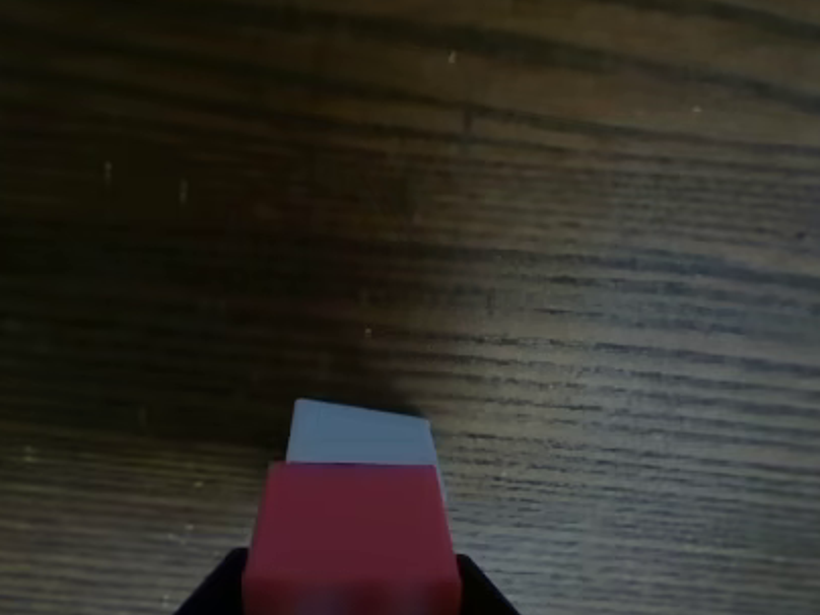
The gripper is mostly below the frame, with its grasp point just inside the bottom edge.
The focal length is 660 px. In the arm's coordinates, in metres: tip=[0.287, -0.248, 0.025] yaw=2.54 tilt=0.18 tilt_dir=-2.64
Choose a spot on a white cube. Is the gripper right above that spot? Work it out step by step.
White cube: at (360, 439)
Where the gripper would land: (342, 592)
Error right in the picture ≈ 0.004 m
Error up in the picture ≈ 0.011 m
Picture right, in the arm's axes = (cos(yaw), sin(yaw)) = (cos(2.54), sin(2.54)) = (-0.824, 0.566)
Picture up, in the arm's axes = (-sin(yaw), cos(yaw)) = (-0.566, -0.824)
Move = error right × picture right + error up × picture up = 0.004 × (-0.824, 0.566) + 0.011 × (-0.566, -0.824) = (-0.010, -0.007) m
Goal = tip + move = (0.287, -0.248) + (-0.010, -0.007) = (0.277, -0.255) m
Distance to move = √((-0.010)² + (-0.007)²) = 0.012 m
Lined up (within 0.02 m)? 0.012 < 0.02, so yes
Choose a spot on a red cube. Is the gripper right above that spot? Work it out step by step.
Red cube: at (352, 547)
Where the gripper would land: (342, 592)
Error right in the picture ≈ 0.001 m
Error up in the picture ≈ 0.015 m
Picture right, in the arm's axes = (cos(yaw), sin(yaw)) = (cos(2.54), sin(2.54)) = (-0.824, 0.566)
Picture up, in the arm's axes = (-sin(yaw), cos(yaw)) = (-0.566, -0.824)
Move = error right × picture right + error up × picture up = 0.001 × (-0.824, 0.566) + 0.015 × (-0.566, -0.824) = (-0.009, -0.012) m
Goal = tip + move = (0.287, -0.248) + (-0.009, -0.012) = (0.278, -0.260) m
Distance to move = √((-0.009)² + (-0.012)²) = 0.015 m
Lined up (within 0.02 m)? 0.015 < 0.02, so yes
